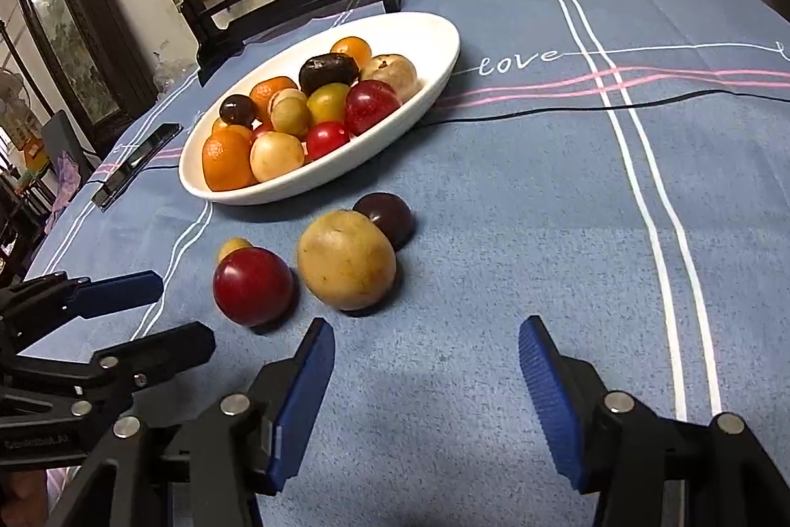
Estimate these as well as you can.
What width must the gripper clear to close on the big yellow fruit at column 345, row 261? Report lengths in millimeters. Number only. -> 45
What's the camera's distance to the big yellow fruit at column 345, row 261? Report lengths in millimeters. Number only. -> 161
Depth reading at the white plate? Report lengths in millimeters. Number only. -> 321
